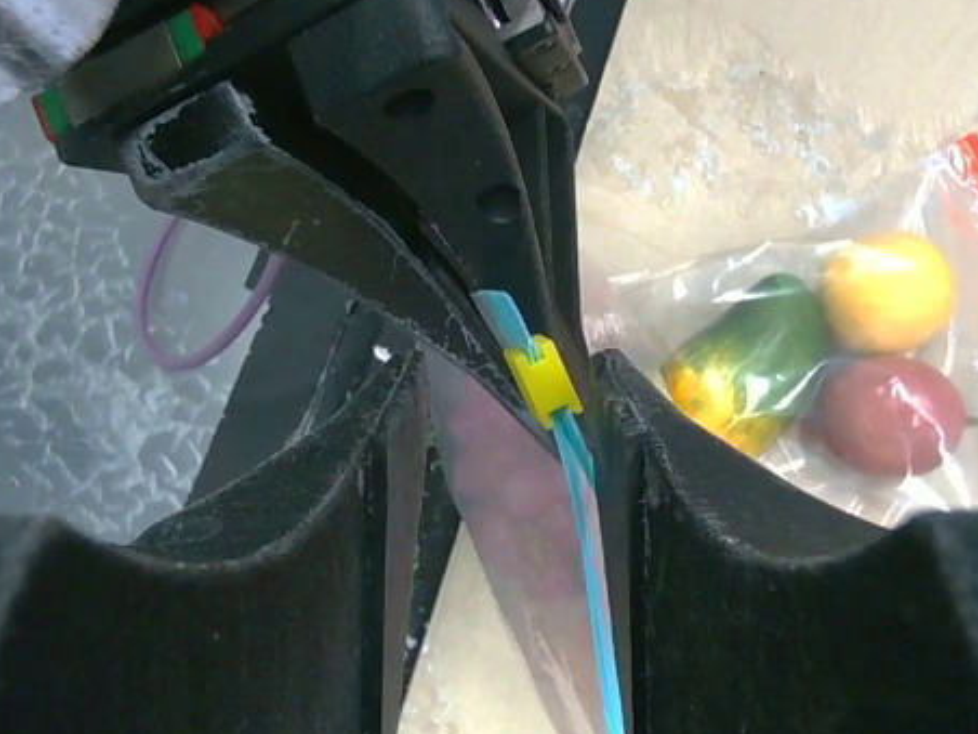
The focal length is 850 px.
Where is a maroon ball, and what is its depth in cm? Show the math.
Pixel: (886, 412)
Opposite edges: (825, 383), (954, 447)
Apparent span = √((954 − 825)² + (447 − 383)²) = 144 px
True span ≈ 6.4 cm
Depth = focal length × true span / apparent span = 850 × 6.4 / 144 = 37.8 cm
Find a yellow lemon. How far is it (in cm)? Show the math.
Pixel: (886, 289)
Opposite edges: (823, 294), (953, 294)
Apparent span = 953 − 823 = 130 px
True span ≈ 6.3 cm
Depth = focal length × true span / apparent span = 850 × 6.3 / 130 = 41.2 cm
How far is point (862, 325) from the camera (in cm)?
40.5
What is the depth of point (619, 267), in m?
0.482
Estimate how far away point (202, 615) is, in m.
0.045
